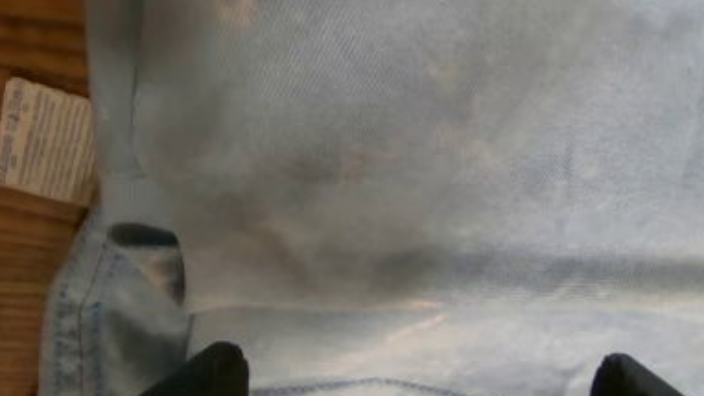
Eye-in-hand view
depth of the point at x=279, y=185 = 5.4 inches
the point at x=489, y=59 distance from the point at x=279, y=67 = 1.8 inches
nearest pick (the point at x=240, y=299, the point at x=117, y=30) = The point at x=117, y=30
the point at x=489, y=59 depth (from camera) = 5.0 inches
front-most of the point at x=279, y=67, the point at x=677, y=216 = The point at x=279, y=67
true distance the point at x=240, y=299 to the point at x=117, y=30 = 2.6 inches
